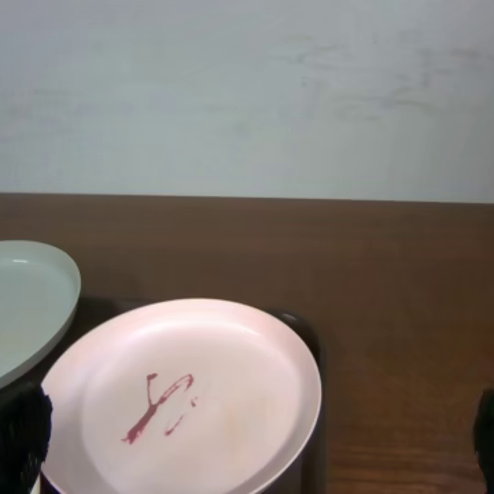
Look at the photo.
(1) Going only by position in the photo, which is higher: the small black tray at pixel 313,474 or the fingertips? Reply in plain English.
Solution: The fingertips are higher in the photo.
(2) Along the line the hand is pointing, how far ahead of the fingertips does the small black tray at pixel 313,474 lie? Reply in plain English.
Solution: In the pointing direction, the distance still to close between the jaws and the small black tray at pixel 313,474 is 111 millimeters.
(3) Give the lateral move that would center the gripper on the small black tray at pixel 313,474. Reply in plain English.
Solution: For the fingers to line up with the small black tray at pixel 313,474, the hand should shift 31 millimeters to the right.
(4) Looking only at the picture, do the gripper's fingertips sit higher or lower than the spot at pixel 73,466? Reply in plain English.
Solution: The gripper's fingertips are higher in the picture.
